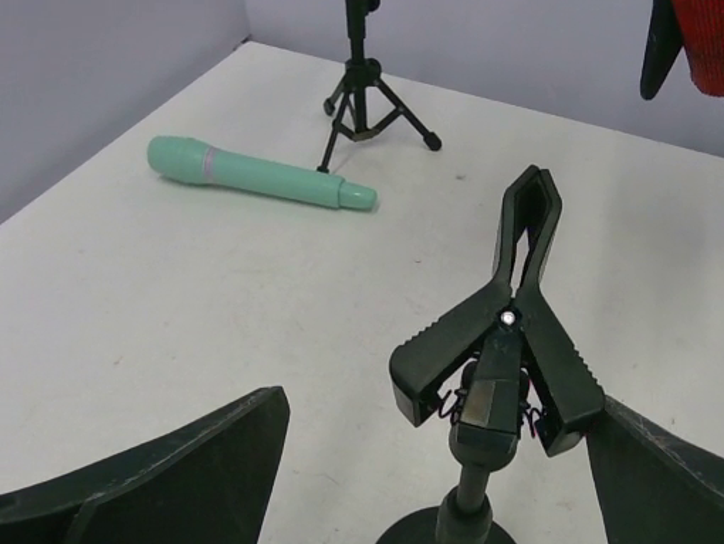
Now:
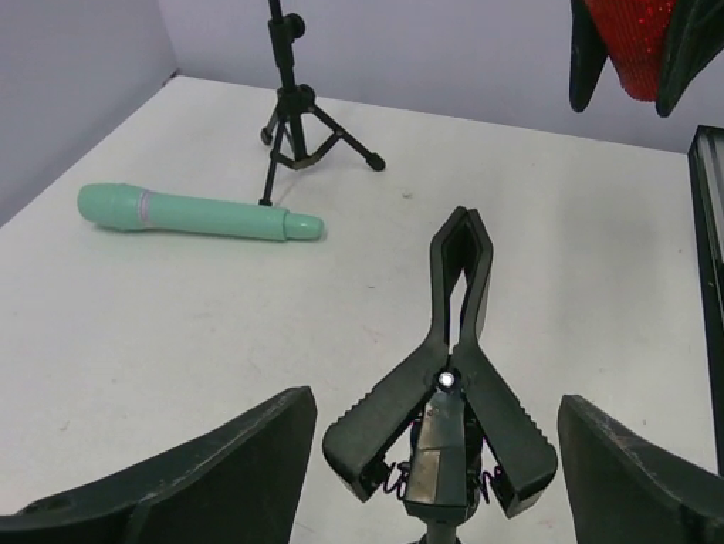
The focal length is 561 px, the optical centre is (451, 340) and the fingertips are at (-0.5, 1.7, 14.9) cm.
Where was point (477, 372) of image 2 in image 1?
[537, 314]
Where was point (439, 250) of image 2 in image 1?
[512, 200]
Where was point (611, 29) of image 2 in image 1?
[691, 18]
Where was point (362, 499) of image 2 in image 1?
[415, 424]
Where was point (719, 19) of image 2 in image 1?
out of view
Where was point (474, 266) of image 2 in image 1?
[543, 219]
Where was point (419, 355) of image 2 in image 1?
[484, 293]
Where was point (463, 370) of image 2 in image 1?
[524, 310]
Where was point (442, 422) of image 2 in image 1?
[499, 355]
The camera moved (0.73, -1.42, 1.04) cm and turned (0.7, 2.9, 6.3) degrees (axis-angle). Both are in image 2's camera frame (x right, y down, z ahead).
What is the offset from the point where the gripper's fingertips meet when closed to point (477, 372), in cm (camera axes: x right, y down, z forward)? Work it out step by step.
Same point in image 1: (537, 314)
Lens distortion: small
With the camera's turn undone = (537, 314) rotated by (-0.7, -2.9, -6.3) degrees = (505, 313)
Shift in y = 313 − 372 = -59 px
Pixels from centre = 313 − 340 = -27 px
Depth = (focal length × move down − pixels from centre × move ahead) ÷ shift = (561 × (-1.42) − (-27) × 1.04) ÷ (-59) = (-796.62 − (-28.08)) ÷ (-59) = -768.54 ÷ (-59) = 13.0 cm
Right of the camera = (x − centre x) × depth ÷ focal length = (477 − 451) × 13.0 ÷ 561 = 0.6 cm
Down from the camera = (y − centre y) × depth ÷ focal length = (372 − 340) × 13.0 ÷ 561 = 0.7 cm
From the fingertips = (right, down, depth) − fingertips = (0.6, 0.7, 13.0) − (-0.5, 1.7, 14.9) = (1.1, -1.0, -1.9) cm
Is that point where the fingertips would close? no
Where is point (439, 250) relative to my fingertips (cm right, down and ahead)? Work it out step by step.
Same point in image 1: (512, 200)
Lens distortion: small
With the camera's turn undone = (512, 200) rotated by (-0.7, -2.9, -6.3) degrees = (468, 203)
Shift in y = 203 − 250 = -47 px
Pixels from centre = 203 − 340 = -137 px
Depth = (focal length × move down − pixels from centre × move ahead) ÷ shift = (561 × (-1.42) − (-137) × 1.04) ÷ (-47) = (-796.62 − (-142.48)) ÷ (-47) = -654.14 ÷ (-47) = 13.9 cm
Right of the camera = (x − centre x) × depth ÷ focal length = (439 − 451) × 13.9 ÷ 561 = -0.3 cm
Down from the camera = (y − centre y) × depth ÷ focal length = (250 − 340) × 13.9 ÷ 561 = -2.2 cm
From the fingertips = (right, down, depth) − fingertips = (-0.3, -2.2, 13.9) − (-0.5, 1.7, 14.9) = (0.2, -3.9, -1.0) cm
Is that point where the fingertips would close? no
